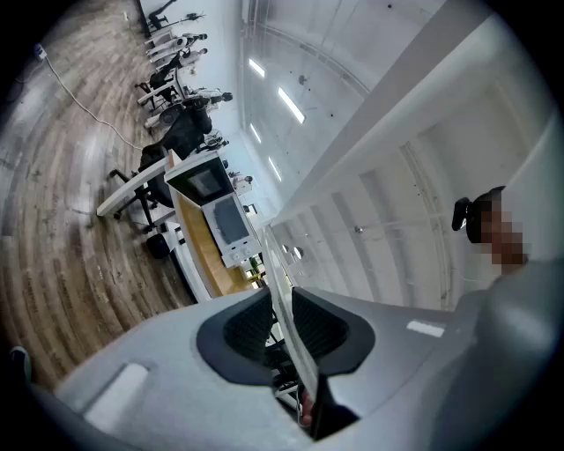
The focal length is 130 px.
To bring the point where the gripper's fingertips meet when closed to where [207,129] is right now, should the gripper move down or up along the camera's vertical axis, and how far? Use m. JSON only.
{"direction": "up", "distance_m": 1.151}

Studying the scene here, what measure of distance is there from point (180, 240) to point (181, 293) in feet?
2.096

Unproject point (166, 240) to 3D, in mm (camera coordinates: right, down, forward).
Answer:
(-1121, 148, 1054)

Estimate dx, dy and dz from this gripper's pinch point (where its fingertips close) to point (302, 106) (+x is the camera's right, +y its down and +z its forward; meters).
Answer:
(0.576, -3.334, 2.818)

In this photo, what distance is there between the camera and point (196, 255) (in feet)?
1.848

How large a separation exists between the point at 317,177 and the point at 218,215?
1.607 metres

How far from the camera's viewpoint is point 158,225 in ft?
3.994

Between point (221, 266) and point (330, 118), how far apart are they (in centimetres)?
362.9

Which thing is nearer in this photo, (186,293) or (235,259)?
(235,259)

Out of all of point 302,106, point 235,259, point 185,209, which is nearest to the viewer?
point 185,209

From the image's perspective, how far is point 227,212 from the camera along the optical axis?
2.678 ft

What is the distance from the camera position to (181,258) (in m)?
1.372

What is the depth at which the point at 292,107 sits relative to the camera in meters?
2.396

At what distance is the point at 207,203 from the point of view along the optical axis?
788 mm

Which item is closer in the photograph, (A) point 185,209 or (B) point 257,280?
(A) point 185,209

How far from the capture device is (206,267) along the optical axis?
564 mm

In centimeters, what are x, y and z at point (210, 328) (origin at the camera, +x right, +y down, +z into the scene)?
(-3.3, 4.8, 4.8)

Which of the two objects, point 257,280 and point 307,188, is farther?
point 307,188

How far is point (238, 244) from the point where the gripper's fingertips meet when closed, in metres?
0.766

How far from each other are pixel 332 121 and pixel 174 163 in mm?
3388

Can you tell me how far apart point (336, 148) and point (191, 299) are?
246.1 centimetres

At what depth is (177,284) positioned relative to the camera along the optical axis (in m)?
1.198

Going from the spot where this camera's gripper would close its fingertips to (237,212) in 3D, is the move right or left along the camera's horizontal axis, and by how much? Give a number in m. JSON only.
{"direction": "left", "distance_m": 0.290}

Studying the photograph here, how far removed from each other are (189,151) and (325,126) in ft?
10.237

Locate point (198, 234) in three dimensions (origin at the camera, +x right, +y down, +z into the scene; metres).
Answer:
(-0.419, 0.050, 0.611)

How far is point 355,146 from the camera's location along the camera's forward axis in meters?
1.113

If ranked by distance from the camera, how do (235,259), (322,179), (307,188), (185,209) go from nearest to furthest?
(185,209)
(235,259)
(322,179)
(307,188)
